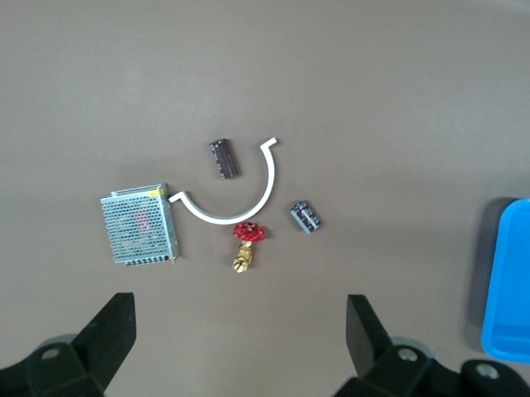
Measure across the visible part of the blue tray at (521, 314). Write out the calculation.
Real span ≈ 25.9 cm
Opposite edges: (519, 200), (519, 361)
Span in the image = 361 - 200 = 161 px
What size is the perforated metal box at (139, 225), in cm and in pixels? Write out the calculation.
Real span ≈ 12.5 cm
Opposite edges: (132, 188), (147, 263)
Span in the image = √((147 - 132)² + (263 - 188)²) = 76 px
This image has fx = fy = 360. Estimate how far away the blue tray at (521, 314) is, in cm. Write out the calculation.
Depth = focal length × real span / span in the image = 360 × 25.9 / 161 = 57.9 cm
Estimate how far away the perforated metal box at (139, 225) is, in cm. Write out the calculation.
Depth = focal length × real span / span in the image = 360 × 12.5 / 76 = 59.2 cm
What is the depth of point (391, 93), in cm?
56.3
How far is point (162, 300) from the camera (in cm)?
63.1
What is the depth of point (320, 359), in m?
0.624
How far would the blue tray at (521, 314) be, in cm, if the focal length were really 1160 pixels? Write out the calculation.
Depth = focal length × real span / span in the image = 1160 × 25.9 / 161 = 186.6 cm
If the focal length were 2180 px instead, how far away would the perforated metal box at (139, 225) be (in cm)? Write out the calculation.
Depth = focal length × real span / span in the image = 2180 × 12.5 / 76 = 358.6 cm
